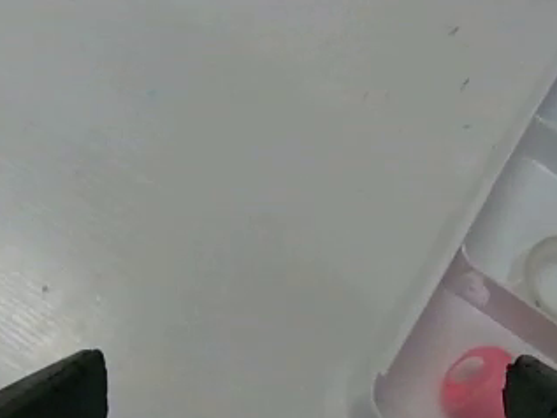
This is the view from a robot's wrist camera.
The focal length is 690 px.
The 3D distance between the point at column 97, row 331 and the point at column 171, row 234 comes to 61mm.
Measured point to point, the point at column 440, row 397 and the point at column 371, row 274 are 74mm apart.
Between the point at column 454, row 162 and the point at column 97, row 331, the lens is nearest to the point at column 97, row 331.
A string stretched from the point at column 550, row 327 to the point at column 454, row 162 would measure 110mm.
